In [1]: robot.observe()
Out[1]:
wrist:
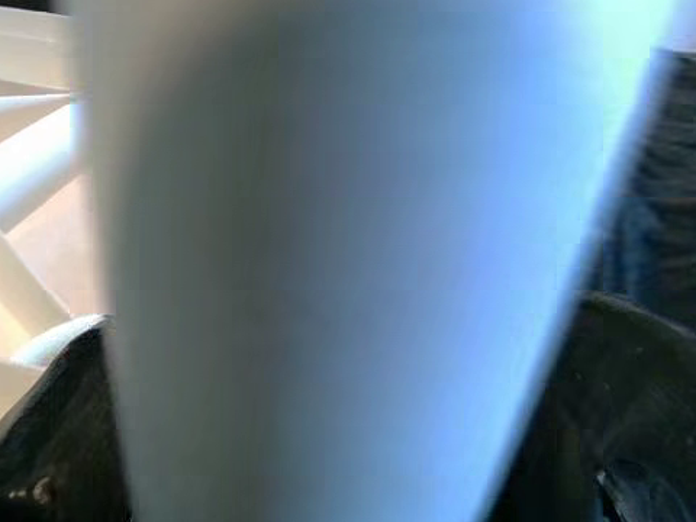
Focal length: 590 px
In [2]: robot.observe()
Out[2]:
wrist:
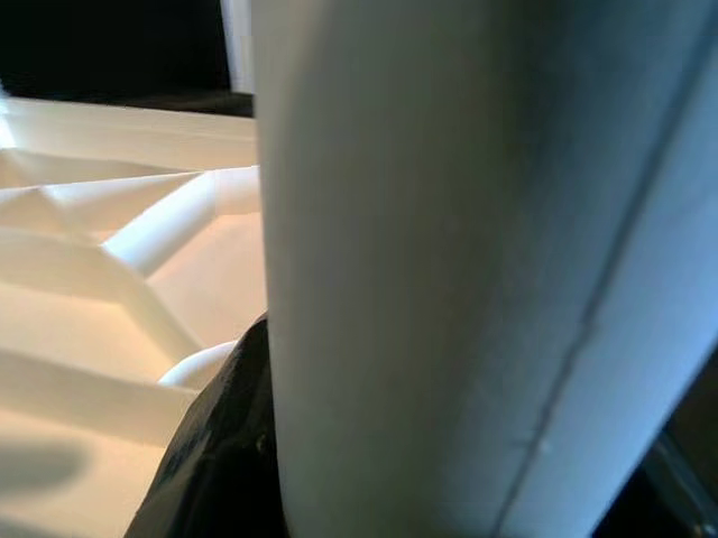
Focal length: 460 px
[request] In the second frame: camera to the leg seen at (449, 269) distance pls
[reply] 1.8 in
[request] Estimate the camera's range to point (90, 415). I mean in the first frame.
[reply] 2.4 in
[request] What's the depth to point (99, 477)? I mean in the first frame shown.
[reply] 2.4 in
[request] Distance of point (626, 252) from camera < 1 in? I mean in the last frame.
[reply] no
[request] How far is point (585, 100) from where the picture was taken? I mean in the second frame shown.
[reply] 1.5 in
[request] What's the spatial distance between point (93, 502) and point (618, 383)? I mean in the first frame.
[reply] 2.2 in
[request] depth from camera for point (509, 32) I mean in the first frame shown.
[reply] 2.7 in
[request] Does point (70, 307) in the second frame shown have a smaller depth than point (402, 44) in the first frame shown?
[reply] no
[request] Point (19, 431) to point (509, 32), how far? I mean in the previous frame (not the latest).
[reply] 2.7 in
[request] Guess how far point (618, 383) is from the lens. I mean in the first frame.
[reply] 2.4 in
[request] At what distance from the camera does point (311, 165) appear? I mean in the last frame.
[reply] 1.9 in
